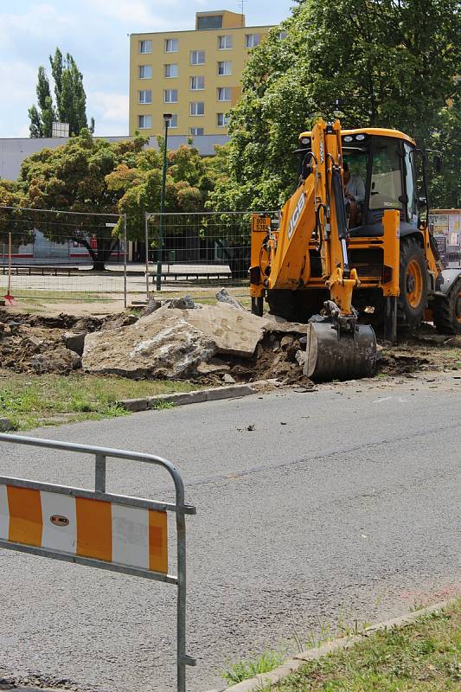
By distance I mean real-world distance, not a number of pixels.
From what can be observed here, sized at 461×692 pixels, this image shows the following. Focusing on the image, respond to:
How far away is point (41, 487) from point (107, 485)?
135 inches

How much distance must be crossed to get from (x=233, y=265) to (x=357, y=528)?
2006 centimetres

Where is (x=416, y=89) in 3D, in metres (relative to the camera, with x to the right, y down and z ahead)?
(6.20, -8.55, 31.70)

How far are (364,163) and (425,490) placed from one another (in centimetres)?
1009

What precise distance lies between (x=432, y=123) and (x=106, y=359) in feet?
68.5

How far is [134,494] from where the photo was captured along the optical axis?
704 centimetres

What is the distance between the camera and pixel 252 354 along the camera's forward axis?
14250 mm

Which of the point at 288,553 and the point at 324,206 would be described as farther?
the point at 324,206

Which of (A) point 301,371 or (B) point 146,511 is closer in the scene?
(B) point 146,511

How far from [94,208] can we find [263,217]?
3392 cm

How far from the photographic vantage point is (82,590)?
206 inches

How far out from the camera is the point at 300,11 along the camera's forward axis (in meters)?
34.6

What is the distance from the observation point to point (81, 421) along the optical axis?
10289 millimetres

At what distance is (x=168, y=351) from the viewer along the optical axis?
44.1ft

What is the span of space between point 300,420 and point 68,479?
362 cm

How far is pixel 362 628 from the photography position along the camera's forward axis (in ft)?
15.2

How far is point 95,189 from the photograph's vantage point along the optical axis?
2019 inches

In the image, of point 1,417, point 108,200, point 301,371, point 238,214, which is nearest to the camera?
point 1,417

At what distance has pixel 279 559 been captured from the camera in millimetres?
5801

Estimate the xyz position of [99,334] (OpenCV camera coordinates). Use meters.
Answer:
(-2.01, -0.18, 14.56)

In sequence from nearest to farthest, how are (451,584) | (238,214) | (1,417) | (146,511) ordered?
(146,511) → (451,584) → (1,417) → (238,214)

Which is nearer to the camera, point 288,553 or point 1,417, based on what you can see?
point 288,553

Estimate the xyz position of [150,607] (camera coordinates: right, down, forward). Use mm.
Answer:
(-425, 1382, 5020)
